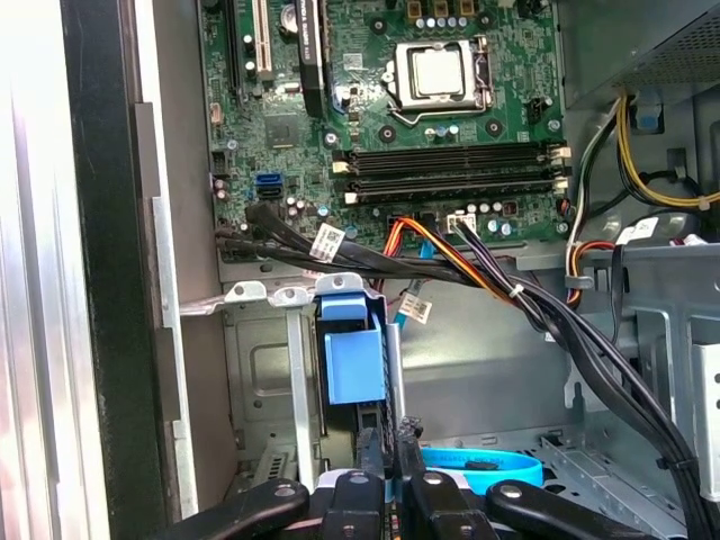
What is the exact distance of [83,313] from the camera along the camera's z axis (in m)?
0.315

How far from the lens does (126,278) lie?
0.474ft

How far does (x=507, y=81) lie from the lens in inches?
12.38

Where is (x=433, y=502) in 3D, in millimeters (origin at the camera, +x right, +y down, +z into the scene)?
(16, 50, 98)

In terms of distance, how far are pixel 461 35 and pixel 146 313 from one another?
28.3cm

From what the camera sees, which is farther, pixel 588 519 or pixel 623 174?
pixel 623 174

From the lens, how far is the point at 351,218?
0.307 m

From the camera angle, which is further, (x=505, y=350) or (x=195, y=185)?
(x=505, y=350)

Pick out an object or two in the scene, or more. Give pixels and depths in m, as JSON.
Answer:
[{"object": "disk", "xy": [350, 358], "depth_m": 0.167}]

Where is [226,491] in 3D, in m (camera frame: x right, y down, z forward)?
(-0.081, 0.131, 0.268)

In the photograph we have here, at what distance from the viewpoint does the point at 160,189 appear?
0.495 ft

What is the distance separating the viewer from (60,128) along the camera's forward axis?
1.028 feet

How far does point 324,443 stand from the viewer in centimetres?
17.1

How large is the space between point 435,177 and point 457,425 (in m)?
0.184

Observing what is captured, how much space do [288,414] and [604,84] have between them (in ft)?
1.015

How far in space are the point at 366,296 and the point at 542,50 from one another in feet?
0.847

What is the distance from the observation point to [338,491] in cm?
10.8

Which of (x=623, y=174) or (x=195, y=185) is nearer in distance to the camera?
(x=195, y=185)
